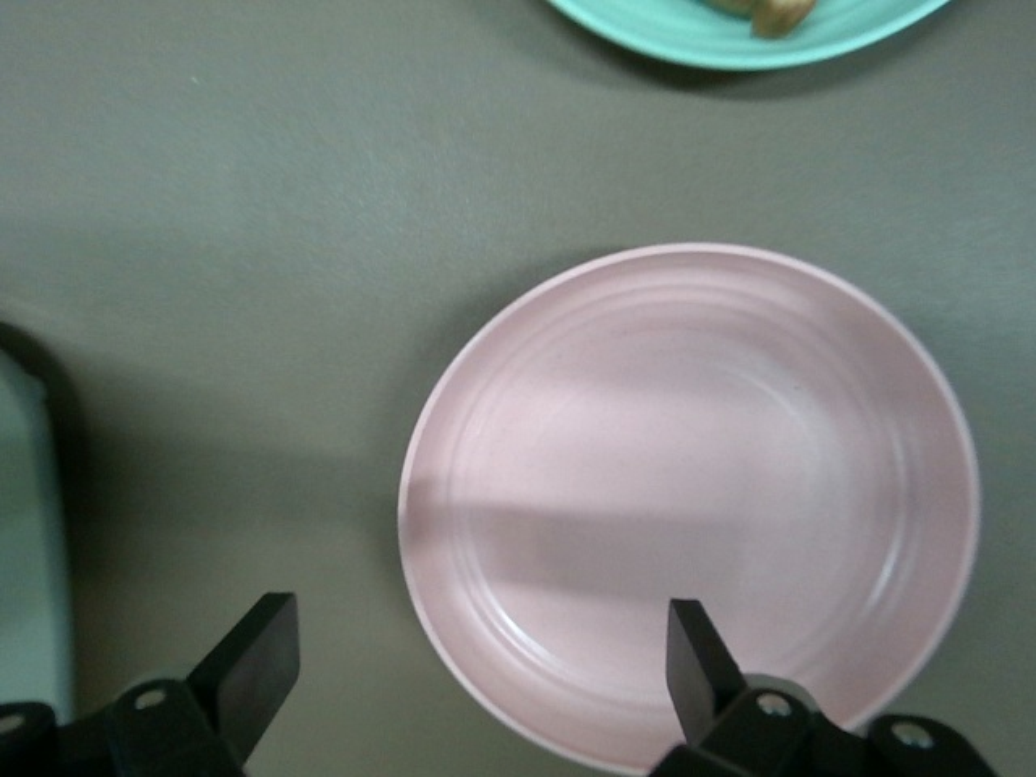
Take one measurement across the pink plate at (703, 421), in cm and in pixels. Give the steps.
Real span: about 20.3 cm
Opposite edges: (404, 561), (969, 439)
Span in the image = sqrt((969 - 404)^2 + (561 - 439)^2) = 578 px
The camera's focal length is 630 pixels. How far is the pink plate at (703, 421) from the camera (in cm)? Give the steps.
Depth = focal length * real span / span in the image = 630 * 20.3 / 578 = 22.1 cm
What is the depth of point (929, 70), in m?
0.208
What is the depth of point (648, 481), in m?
0.242
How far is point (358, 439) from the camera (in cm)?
24.5
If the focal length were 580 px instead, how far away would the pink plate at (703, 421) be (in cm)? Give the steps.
Depth = focal length * real span / span in the image = 580 * 20.3 / 578 = 20.4 cm
